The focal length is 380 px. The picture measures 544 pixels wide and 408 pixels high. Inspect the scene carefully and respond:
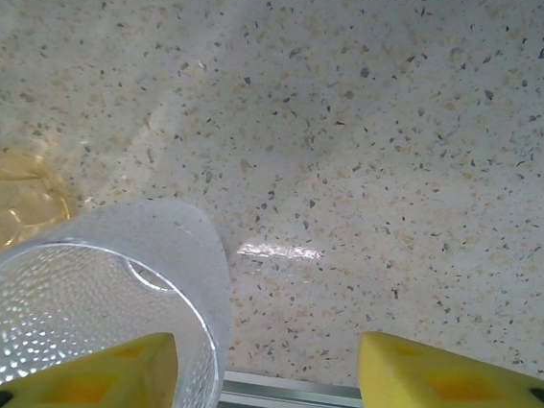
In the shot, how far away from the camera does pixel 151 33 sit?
5.80 inches

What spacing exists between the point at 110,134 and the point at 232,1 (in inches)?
2.90

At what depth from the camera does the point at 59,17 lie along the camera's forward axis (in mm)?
147

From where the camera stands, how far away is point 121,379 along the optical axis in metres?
0.068

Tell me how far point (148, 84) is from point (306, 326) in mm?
132

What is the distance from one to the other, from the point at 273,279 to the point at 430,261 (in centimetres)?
7.2

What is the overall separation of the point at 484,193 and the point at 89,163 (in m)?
0.172

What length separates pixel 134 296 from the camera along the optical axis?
0.557 ft

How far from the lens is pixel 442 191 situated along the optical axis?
0.163 metres

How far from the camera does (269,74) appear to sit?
15.1 centimetres

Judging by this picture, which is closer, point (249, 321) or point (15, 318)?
point (15, 318)

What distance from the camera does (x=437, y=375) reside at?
70 millimetres

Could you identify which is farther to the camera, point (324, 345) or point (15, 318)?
point (324, 345)

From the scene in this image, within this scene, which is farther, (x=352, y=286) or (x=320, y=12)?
(x=352, y=286)

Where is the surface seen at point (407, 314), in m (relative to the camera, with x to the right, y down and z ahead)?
(0.065, 0.053, 0.180)

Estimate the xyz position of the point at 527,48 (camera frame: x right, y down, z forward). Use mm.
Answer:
(97, -59, 146)

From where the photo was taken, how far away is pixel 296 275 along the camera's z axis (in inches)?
6.93

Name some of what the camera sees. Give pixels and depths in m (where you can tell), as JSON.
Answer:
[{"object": "amber cup", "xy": [1, 204], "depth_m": 0.125}, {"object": "clear cup", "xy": [87, 295]}]
